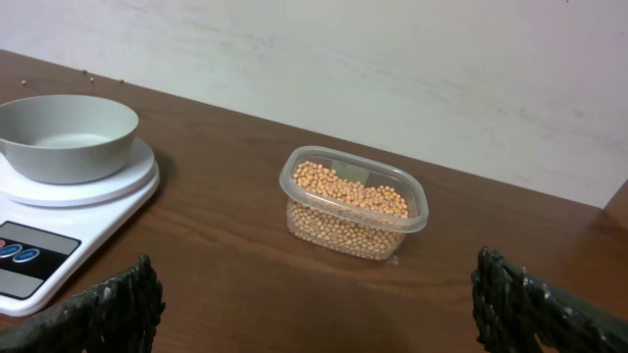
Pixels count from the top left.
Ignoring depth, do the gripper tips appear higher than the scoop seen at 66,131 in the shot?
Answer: no
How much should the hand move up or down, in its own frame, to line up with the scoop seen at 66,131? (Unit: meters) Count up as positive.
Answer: -0.029
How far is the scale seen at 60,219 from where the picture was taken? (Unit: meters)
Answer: 0.274
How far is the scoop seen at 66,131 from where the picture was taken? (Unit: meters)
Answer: 0.343
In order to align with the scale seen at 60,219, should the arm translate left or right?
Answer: left
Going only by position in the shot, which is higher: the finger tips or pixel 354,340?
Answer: the finger tips
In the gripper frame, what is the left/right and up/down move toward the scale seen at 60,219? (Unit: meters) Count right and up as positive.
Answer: [-0.219, -0.078]
